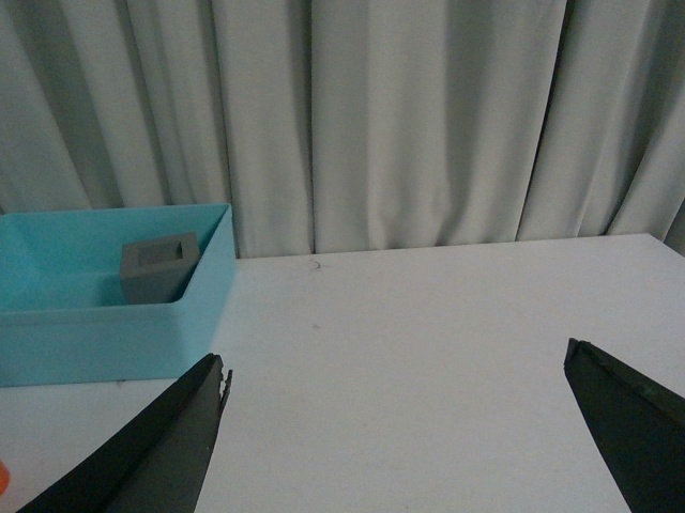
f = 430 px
In this image, the depth of point (391, 460) is roughly 0.372 m.
The camera sees point (141, 28) at a depth of 0.484 m.
By my estimate, point (49, 154) is 0.554 m from the camera.
By my estimate, point (298, 241) is 0.667 m from the camera.
The camera sees point (172, 277) at a depth of 0.499 m.
